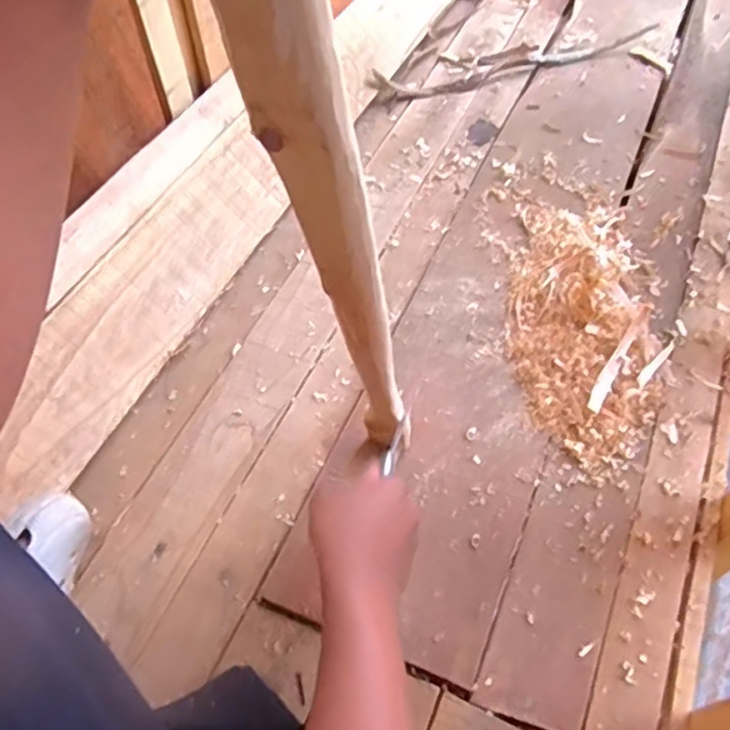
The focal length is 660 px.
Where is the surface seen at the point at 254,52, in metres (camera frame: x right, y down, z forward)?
(-0.041, -0.117, 0.246)

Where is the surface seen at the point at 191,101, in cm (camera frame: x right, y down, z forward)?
(-22.0, -33.4, 83.3)

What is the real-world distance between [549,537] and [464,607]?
104 mm

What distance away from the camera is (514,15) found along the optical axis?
1153mm

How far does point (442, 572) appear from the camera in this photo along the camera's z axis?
1.937ft

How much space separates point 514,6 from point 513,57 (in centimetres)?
16.9

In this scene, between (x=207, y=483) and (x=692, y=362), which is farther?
(x=692, y=362)

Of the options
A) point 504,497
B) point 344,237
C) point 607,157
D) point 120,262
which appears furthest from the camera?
point 607,157

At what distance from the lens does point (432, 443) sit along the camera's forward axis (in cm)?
65.8

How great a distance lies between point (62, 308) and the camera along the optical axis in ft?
2.130

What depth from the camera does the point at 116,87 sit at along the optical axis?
0.711 metres

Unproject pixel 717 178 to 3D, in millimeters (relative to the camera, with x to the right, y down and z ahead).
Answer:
(484, -256, 902)

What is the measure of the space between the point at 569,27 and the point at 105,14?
0.809 m

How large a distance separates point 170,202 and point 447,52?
60.6 cm

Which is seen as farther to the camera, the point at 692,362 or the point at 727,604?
the point at 727,604

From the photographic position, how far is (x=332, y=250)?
354 mm

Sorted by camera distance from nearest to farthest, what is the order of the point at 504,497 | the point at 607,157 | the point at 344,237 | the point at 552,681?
the point at 344,237, the point at 552,681, the point at 504,497, the point at 607,157

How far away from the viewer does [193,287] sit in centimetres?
73.5

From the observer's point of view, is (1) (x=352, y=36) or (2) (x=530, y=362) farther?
(1) (x=352, y=36)

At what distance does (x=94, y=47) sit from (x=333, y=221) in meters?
0.483

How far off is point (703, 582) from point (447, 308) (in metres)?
0.378

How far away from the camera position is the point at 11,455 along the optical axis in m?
0.592

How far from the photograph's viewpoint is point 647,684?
0.543m
